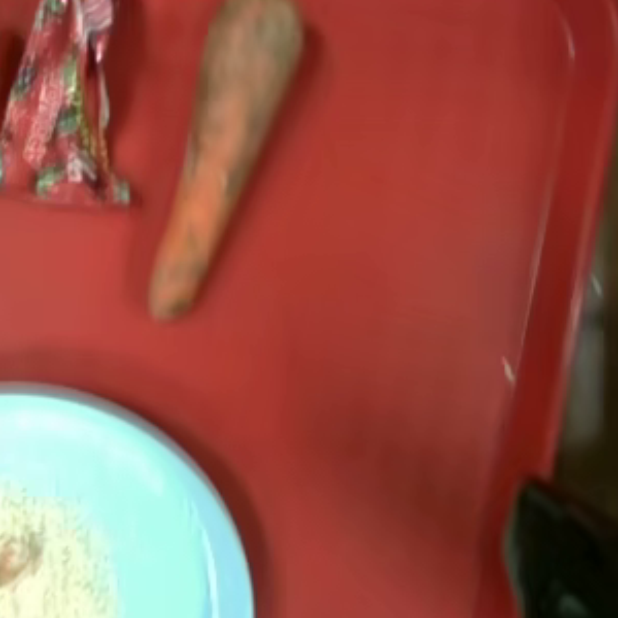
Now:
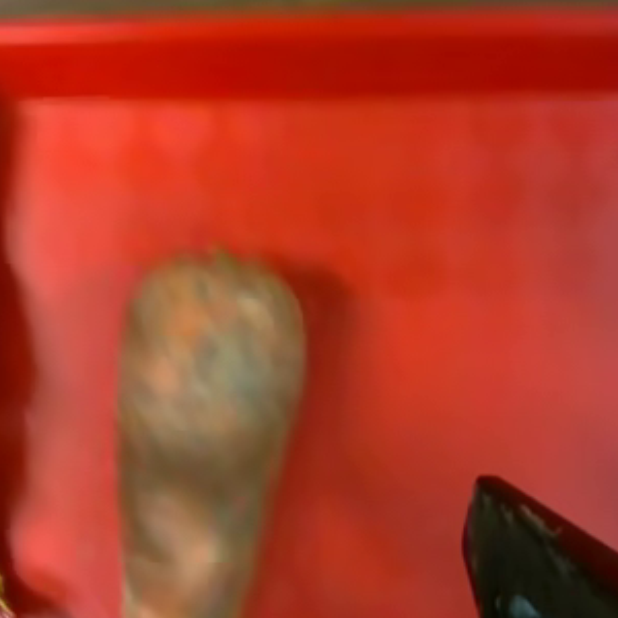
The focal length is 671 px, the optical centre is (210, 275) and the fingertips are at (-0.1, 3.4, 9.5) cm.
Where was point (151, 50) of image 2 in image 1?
out of view
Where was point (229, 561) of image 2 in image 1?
[247, 144]
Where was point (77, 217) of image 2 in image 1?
out of view
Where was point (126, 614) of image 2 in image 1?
[186, 172]
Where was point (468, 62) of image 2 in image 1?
out of view
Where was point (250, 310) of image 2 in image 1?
[284, 10]
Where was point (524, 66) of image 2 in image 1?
out of view
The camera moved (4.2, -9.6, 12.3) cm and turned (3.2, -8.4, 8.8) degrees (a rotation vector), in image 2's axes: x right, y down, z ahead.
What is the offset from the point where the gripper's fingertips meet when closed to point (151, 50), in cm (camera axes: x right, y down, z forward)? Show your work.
Same point in image 1: out of view, so can't triangulate
Estimated depth ≈ 14.5 cm
Right of the camera = (x - centre x) × depth / focal length = (151 - 210) × 14.5 / 671 = -1.3 cm
Down from the camera = (y - centre y) × depth / focal length = (50 - 275) × 14.5 / 671 = -4.9 cm
Offset = (right, down, depth) - fingertips = (-1.3, -4.9, 14.5) - (-0.1, 3.4, 9.5) = (-1.2, -8.3, 5.0) cm
Would closing now pinch that exact spot? no
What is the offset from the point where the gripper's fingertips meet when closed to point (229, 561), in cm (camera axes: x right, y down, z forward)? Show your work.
Same point in image 1: (247, 144)
Lens distortion: small
With the camera's turn undone = (247, 144) rotated by (-3.2, 8.4, -8.8) degrees = (328, 169)
Shift in y = 169 - 561 = -392 px
Pixels from centre = 169 - 275 = -106 px
Depth = (focal length × move down - pixels from centre × move ahead) / shift = (671 × (-9.6) - (-106) × 12.3) / (-392) = (-6441.6 - (-1303.8)) / (-392) = -5137.8 / (-392) = 13.1 cm
Right of the camera = (x - centre x) × depth / focal length = (229 - 210) × 13.1 / 671 = 0.4 cm
Down from the camera = (y - centre y) × depth / focal length = (561 - 275) × 13.1 / 671 = 5.6 cm
Offset = (right, down, depth) - fingertips = (0.4, 5.6, 13.1) - (-0.1, 3.4, 9.5) = (0.5, 2.2, 3.6) cm
Would closing now pinch that exact spot? no
